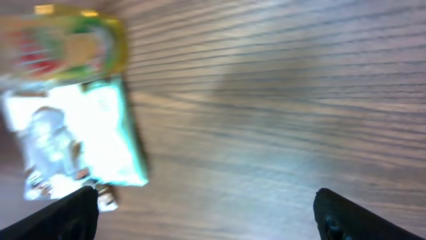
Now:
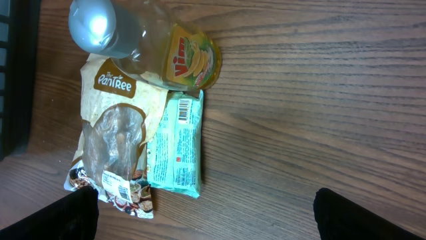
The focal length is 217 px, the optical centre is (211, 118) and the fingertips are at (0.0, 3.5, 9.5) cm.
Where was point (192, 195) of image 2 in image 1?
[137, 183]
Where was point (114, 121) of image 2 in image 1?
[42, 127]
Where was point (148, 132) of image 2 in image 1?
[73, 132]
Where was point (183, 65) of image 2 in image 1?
[47, 59]
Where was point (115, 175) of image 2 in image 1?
[65, 176]
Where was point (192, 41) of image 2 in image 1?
[48, 28]
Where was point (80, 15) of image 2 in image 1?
out of view
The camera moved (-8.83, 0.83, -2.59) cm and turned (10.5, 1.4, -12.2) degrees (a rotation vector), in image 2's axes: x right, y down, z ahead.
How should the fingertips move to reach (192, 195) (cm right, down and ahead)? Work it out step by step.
Match in image 1: (137, 183)
Lens distortion: small
With the camera's turn undone = (137, 183) rotated by (-10.5, -1.4, 12.2) degrees = (108, 210)
Disparity in x = 108 − 192 = -84 px
Pixels from centre = 108 − 211 = -103 px
Depth = (focal length × move right − pixels from centre × move ahead) ÷ disparity = (217 × (-8.83) − (-103) × (-2.59)) ÷ (-84) = (-1916.11 − 266.77) ÷ (-84) = -2182.88 ÷ (-84) = 26.0 cm
Right of the camera = (x − centre x) × depth ÷ focal length = (192 − 211) × 26.0 ÷ 217 = -2.3 cm
Down from the camera = (y − centre y) × depth ÷ focal length = (195 − 118) × 26.0 ÷ 217 = 9.2 cm
Offset = (right, down, depth) − fingertips = (-2.3, 9.2, 26.0) − (0.0, 3.5, 9.5) = (-2.3, 5.7, 16.5) cm
Would the fingertips close on that exact spot? no
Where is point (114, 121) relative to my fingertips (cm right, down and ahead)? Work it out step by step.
Match in image 1: (42, 127)
Lens distortion: small
With the camera's turn undone = (42, 127) rotated by (-10.5, -1.4, 12.2) degrees = (29, 130)
Disparity in x = 29 − 114 = -85 px
Pixels from centre = 29 − 211 = -182 px
Depth = (focal length × move right − pixels from centre × move ahead) ÷ disparity = (217 × (-8.83) − (-182) × (-2.59)) ÷ (-85) = (-1916.11 − 471.38) ÷ (-85) = -2387.49 ÷ (-85) = 28.1 cm
Right of the camera = (x − centre x) × depth ÷ focal length = (114 − 211) × 28.1 ÷ 217 = -12.6 cm
Down from the camera = (y − centre y) × depth ÷ focal length = (121 − 118) × 28.1 ÷ 217 = 0.4 cm
Offset = (right, down, depth) − fingertips = (-12.6, 0.4, 28.1) − (0.0, 3.5, 9.5) = (-12.6, -3.1, 18.6) cm
Would the fingertips close on that exact spot? no
